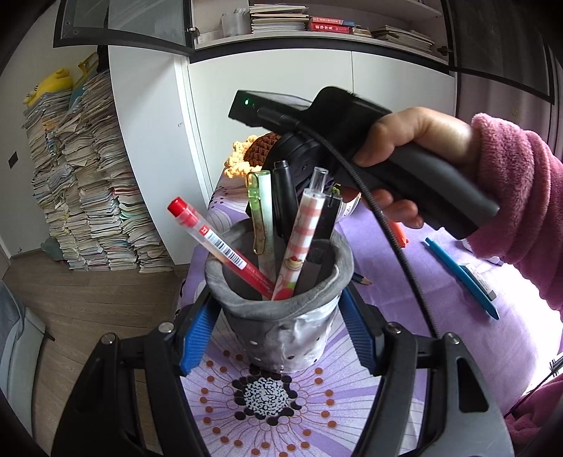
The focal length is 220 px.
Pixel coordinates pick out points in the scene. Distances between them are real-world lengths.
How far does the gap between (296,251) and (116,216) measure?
3.321ft

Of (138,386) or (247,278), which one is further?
(138,386)

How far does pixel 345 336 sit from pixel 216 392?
11.2 cm

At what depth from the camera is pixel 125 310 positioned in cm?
74.2

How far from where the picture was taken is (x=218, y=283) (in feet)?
0.29

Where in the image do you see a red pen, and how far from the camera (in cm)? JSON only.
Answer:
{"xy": [218, 243], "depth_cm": 9.4}

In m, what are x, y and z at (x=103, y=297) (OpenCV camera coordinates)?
(-0.923, 0.352, 0.782)

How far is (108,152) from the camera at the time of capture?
585 millimetres

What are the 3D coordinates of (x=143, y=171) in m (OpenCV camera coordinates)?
(-0.467, -0.194, 0.593)

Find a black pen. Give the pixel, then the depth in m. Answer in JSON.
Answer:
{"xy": [283, 197], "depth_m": 0.108}

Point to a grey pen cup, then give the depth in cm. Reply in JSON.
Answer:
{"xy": [282, 309], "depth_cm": 7.9}

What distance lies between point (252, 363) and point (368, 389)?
0.300 feet

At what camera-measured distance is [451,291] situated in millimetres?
168

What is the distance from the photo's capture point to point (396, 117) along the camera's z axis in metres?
0.09

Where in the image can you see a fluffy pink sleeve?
(510,197)

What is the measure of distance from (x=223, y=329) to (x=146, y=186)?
66.2 cm

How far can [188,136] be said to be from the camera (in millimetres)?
560

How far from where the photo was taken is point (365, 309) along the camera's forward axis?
87 millimetres

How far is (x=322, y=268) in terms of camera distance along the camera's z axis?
108 mm

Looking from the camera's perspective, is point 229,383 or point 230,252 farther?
point 229,383

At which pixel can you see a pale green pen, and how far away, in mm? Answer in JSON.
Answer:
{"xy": [262, 207], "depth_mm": 106}

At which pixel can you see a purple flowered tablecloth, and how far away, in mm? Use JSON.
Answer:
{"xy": [267, 397], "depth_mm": 121}

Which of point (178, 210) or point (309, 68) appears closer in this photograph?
point (178, 210)
